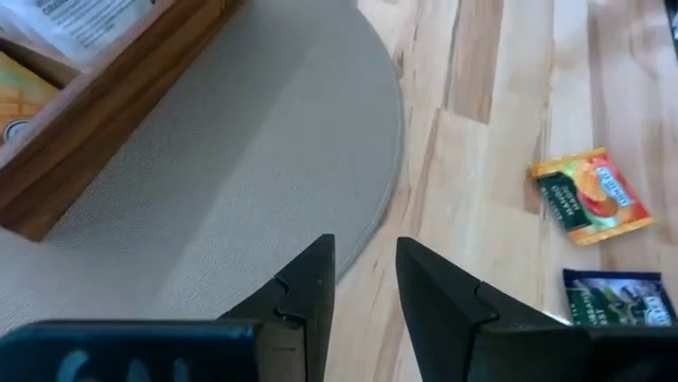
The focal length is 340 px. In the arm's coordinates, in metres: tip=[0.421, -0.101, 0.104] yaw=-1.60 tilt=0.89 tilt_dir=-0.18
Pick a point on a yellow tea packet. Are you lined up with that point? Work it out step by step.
Yellow tea packet: pixel (589, 195)
Spot straight below the gripper: (329, 313)
Offset right in the image ≈ 0.187 m
Offset up in the image ≈ 0.085 m
Image right, in the arm's axes = (cos(yaw), sin(yaw)) = (cos(-1.60), sin(-1.60)) = (-0.029, -1.000)
Image up, in the arm's axes = (-sin(yaw), cos(yaw)) = (1.000, -0.029)
Move = offset right · image right + offset up · image up = 0.187 · (-0.029, -1.000) + 0.085 · (1.000, -0.029) = (0.080, -0.189) m
New position = tip + move = (0.421, -0.101) + (0.080, -0.189) = (0.501, -0.290) m
Distance to move = √(0.080² + (-0.189)²) = 0.205 m
Lined up (within 0.02 m)? 0.205 ≥ 0.02, so no
